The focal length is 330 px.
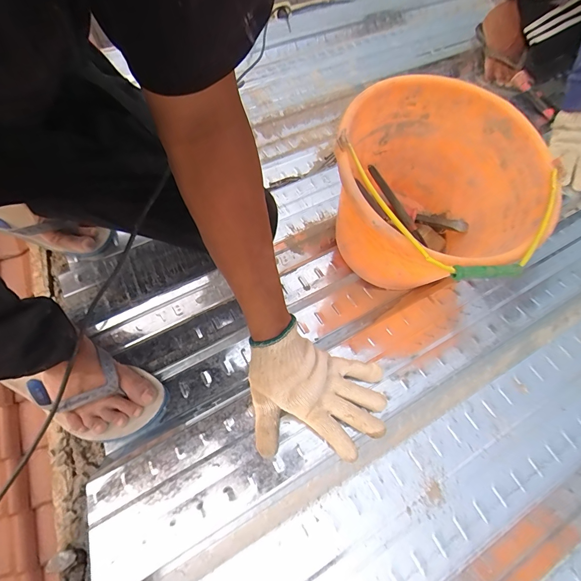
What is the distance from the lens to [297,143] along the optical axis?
2.639 feet

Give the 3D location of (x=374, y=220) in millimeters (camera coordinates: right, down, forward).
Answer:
(97, -81, 380)

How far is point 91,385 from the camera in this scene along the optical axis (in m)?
0.461

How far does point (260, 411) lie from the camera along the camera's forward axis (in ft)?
1.332

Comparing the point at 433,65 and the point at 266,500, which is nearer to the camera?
the point at 266,500

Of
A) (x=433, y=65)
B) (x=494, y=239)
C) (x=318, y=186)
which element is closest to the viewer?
(x=494, y=239)

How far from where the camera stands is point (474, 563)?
1.315 feet

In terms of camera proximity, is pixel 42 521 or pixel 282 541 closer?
pixel 282 541

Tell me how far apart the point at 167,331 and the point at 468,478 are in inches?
19.55

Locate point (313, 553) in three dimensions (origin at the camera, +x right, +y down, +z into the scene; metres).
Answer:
(0.027, 0.319, 0.401)

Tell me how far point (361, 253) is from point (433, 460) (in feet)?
1.008

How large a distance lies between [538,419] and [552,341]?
12.9 cm

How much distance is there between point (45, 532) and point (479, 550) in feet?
6.857

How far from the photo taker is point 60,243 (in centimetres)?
60.9

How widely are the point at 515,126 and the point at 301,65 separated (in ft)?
2.554

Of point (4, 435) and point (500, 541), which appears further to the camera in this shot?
point (4, 435)

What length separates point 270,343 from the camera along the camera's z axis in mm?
379

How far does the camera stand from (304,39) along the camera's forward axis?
1.064 meters

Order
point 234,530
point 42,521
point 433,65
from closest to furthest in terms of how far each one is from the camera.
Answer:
point 234,530 < point 433,65 < point 42,521

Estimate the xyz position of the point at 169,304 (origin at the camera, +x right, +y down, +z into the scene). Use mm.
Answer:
(-204, 23, 559)

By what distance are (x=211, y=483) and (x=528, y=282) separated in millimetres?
557

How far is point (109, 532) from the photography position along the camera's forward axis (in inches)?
14.45

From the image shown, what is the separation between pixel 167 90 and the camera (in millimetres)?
246
